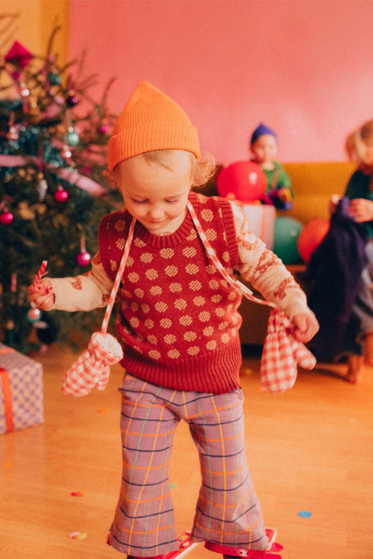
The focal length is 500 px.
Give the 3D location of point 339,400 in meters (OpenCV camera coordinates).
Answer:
(0.53, 0.42, 1.76)

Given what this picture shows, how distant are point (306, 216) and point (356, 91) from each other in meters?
0.95

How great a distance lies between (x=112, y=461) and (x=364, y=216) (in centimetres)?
126

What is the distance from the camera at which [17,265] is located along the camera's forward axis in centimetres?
188

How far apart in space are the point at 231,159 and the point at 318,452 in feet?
7.10

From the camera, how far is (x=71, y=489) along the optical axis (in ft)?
4.02

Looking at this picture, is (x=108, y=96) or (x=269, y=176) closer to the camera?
(x=269, y=176)

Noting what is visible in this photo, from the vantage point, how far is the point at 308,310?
805 mm

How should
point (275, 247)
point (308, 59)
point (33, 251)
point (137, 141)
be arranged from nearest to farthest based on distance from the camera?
1. point (137, 141)
2. point (33, 251)
3. point (275, 247)
4. point (308, 59)

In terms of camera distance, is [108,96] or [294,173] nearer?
[294,173]

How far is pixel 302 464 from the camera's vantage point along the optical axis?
1341mm

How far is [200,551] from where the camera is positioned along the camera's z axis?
101 cm

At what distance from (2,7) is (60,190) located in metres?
1.92

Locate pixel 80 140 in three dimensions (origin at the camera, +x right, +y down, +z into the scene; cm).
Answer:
(-41, -53, 193)

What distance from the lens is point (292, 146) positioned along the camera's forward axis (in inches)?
119

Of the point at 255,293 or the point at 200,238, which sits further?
the point at 255,293

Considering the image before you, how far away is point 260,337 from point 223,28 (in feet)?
6.67

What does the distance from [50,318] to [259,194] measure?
3.51 ft

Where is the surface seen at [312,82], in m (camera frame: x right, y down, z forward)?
(0.73, -1.15, 2.94)

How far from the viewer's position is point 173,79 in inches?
129

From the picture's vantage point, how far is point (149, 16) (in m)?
3.31

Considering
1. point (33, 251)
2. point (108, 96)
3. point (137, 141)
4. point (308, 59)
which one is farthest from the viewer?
point (108, 96)

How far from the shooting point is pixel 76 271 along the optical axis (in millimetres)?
1853
